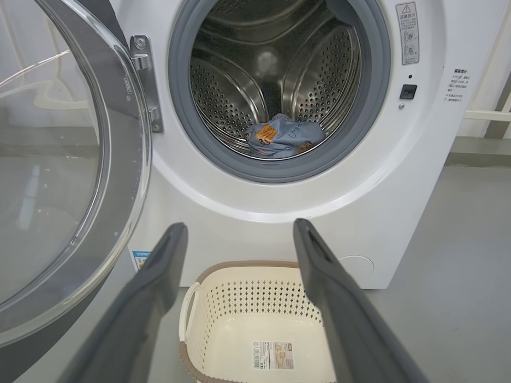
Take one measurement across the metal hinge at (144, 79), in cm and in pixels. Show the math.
True size ≈ 13.9 cm
Edge pixels: (138, 35), (153, 132)
Apparent size = √((153 - 138)² + (132 - 35)²) = 98 px
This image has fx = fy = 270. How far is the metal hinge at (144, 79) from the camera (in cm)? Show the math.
Depth = focal length × true size / apparent size = 270 × 13.9 / 98 = 38.3 cm
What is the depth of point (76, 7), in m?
0.200
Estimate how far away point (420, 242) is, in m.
0.777
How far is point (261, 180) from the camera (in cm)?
48.8
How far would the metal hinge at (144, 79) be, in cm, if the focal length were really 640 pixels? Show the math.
Depth = focal length × true size / apparent size = 640 × 13.9 / 98 = 90.8 cm
